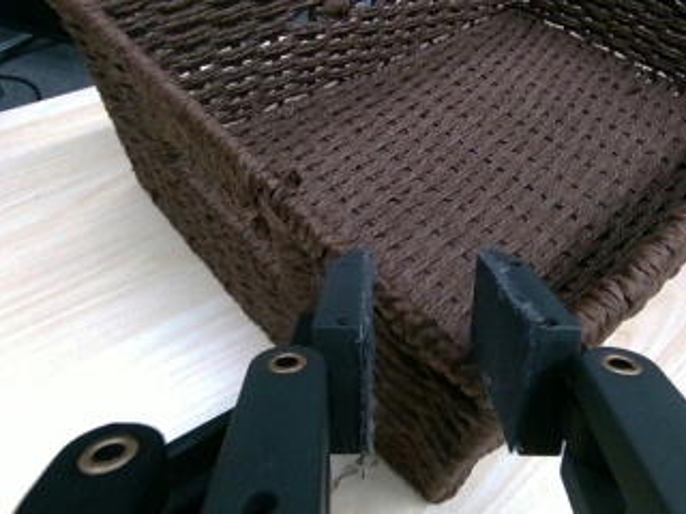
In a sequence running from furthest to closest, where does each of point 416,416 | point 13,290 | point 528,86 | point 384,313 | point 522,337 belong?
point 528,86, point 13,290, point 416,416, point 384,313, point 522,337

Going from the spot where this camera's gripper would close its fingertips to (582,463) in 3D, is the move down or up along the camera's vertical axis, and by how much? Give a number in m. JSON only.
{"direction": "down", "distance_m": 0.025}

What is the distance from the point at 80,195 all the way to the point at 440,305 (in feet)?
0.75

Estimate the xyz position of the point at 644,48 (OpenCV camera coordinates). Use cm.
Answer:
(24.6, -17.1, 35.7)

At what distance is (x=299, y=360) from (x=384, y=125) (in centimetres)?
28.1

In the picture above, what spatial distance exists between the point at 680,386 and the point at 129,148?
31.3cm

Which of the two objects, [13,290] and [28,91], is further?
[28,91]

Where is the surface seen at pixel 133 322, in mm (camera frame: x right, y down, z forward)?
(-105, 33, 246)

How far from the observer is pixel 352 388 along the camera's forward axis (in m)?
0.08

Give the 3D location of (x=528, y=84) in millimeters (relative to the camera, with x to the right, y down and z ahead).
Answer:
(147, -137, 357)

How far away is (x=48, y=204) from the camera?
294 mm

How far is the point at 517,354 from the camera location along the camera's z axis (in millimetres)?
76

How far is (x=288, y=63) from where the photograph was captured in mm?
318

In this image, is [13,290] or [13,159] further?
[13,159]

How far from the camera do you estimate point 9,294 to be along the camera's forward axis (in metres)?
0.26

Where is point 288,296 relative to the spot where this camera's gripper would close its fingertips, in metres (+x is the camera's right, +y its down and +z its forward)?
(-0.040, 0.008, 0.069)

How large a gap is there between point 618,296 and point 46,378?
24.3cm

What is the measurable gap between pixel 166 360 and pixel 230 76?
177mm

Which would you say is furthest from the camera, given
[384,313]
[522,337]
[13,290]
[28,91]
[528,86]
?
[28,91]

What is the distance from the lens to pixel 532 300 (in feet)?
0.26

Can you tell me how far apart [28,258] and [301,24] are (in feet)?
0.71

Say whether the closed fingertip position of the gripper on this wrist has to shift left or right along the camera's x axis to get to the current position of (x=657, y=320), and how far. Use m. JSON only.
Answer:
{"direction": "right", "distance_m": 0.154}

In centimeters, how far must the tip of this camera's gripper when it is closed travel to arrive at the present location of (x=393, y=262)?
14.4

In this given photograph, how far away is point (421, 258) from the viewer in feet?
0.85

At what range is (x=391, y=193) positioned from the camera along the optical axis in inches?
11.32

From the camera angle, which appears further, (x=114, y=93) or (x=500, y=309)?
(x=114, y=93)

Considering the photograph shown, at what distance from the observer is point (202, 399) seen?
22.2 cm
